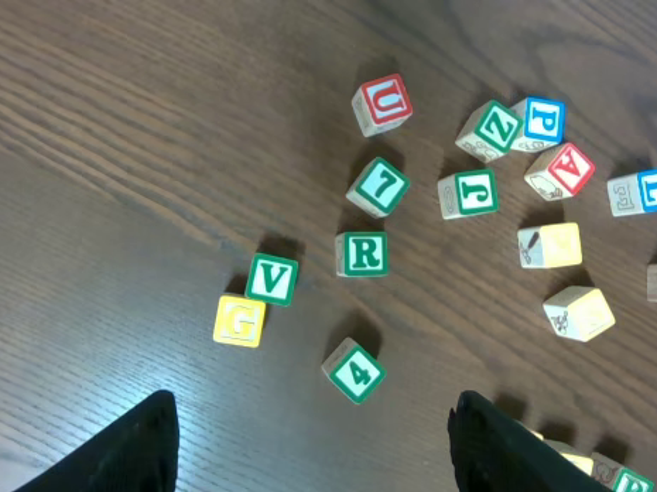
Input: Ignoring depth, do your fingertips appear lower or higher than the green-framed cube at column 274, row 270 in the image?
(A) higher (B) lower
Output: (B)
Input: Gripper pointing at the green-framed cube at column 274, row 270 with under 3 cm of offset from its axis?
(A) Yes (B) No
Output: (B)
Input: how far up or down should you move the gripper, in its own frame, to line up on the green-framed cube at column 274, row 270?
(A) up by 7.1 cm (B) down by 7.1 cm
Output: (B)
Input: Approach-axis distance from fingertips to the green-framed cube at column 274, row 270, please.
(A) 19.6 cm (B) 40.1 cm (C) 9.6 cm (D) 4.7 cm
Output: (A)
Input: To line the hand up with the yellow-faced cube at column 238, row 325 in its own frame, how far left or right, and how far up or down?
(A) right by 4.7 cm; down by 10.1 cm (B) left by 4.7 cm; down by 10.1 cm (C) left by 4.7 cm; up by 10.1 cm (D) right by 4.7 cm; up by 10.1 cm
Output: (B)
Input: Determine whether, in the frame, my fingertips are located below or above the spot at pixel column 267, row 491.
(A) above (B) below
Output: (A)
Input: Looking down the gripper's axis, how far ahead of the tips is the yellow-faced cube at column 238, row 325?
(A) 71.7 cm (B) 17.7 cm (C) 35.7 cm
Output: (B)
